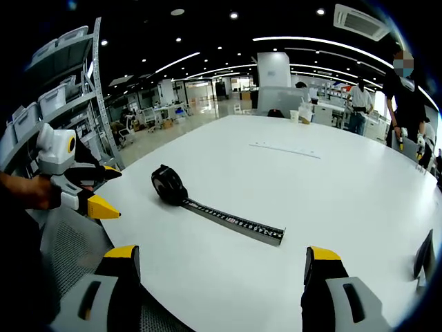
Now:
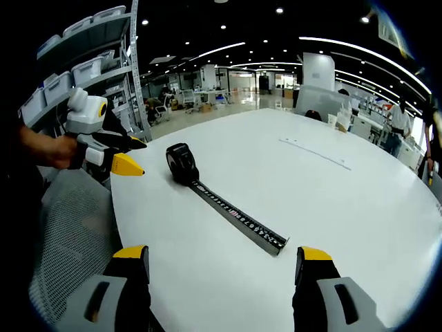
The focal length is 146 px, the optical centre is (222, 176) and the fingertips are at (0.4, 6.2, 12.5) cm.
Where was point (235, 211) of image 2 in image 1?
[232, 218]
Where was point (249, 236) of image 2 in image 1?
[250, 235]
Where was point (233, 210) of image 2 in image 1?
[230, 218]
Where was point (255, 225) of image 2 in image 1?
[253, 225]
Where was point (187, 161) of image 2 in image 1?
[175, 182]
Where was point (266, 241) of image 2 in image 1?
[266, 235]
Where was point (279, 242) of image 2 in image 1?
[278, 234]
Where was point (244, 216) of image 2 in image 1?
[241, 221]
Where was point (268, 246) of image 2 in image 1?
[270, 239]
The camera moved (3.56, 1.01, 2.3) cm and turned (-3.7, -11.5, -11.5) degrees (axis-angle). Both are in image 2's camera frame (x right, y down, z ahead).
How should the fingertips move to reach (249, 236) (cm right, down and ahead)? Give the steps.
Match in image 1: (250, 235)
Lens distortion: small
With the camera's turn undone = (250, 235) rotated by (3.7, 11.5, 11.5) degrees = (269, 235)
Disparity in x = 269 − 249 = 20 px
Pixels from centre = 269 − 222 = 47 px
Depth = (focal length × move right − pixels from centre × move ahead) / disparity = (146 × 3.56 − 47 × 2.3) / 20 = (519.76 − 108.1) / 20 = 411.66 / 20 = 20.6 cm
Right of the camera ≈ 4.1 cm
Down from the camera ≈ 9.0 cm
Offset = (right, down, depth) − fingertips = (4.1, 9.0, 20.6) − (0.4, 6.2, 12.5) = (3.7, 2.8, 8.1) cm
Is that point where the fingertips would close? no
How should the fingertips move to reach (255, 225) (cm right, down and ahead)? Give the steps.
Match in image 1: (253, 225)
Lens distortion: small
With the camera's turn undone = (253, 225) rotated by (3.7, 11.5, 11.5) degrees = (274, 226)
Disparity in x = 274 − 255 = 19 px
Pixels from centre = 274 − 222 = 52 px
Depth = (focal length × move right − pixels from centre × move ahead) / disparity = (146 × 3.56 − 52 × 2.3) / 19 = (519.76 − 119.6) / 19 = 400.16 / 19 = 21.1 cm
Right of the camera ≈ 4.9 cm
Down from the camera ≈ 7.4 cm
Offset = (right, down, depth) − fingertips = (4.9, 7.4, 21.1) − (0.4, 6.2, 12.5) = (4.5, 1.2, 8.6) cm
Is that point where the fingertips would close? no
